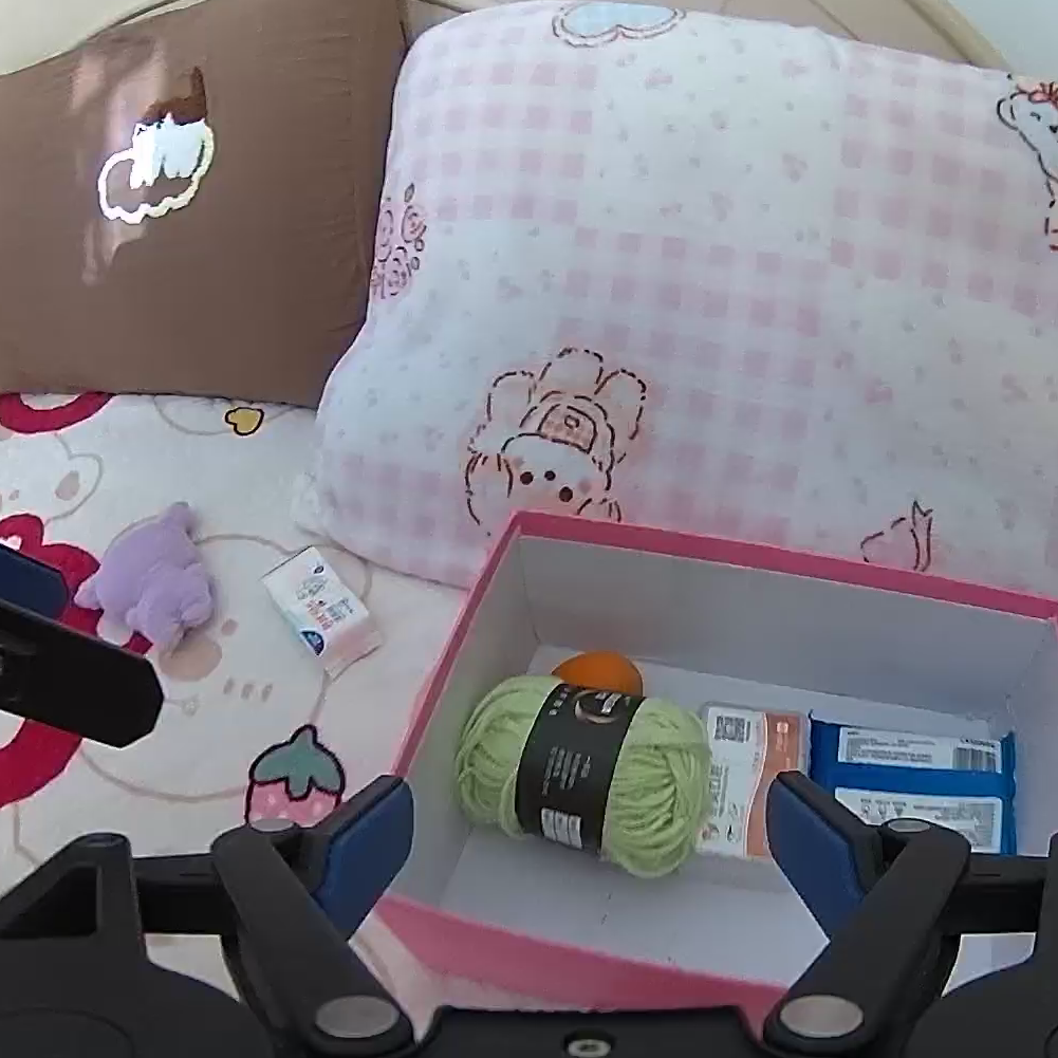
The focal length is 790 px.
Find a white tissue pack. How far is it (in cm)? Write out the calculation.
Pixel: (326, 611)
Opposite edges: (293, 631), (350, 589)
Size in pixels = sqrt((350 - 293)^2 + (631 - 589)^2) = 71 px
Real size ≈ 4.4 cm
Depth = focal length * real size / size in pixels = 790 * 4.4 / 71 = 49.0 cm
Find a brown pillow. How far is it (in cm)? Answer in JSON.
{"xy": [162, 188], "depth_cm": 47.9}
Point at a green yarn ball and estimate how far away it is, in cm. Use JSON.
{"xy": [585, 780], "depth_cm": 33.7}
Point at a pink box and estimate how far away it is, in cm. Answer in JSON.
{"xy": [595, 970], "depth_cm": 26.6}
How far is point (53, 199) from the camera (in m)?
0.518
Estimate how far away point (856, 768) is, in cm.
38.2
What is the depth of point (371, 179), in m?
0.466
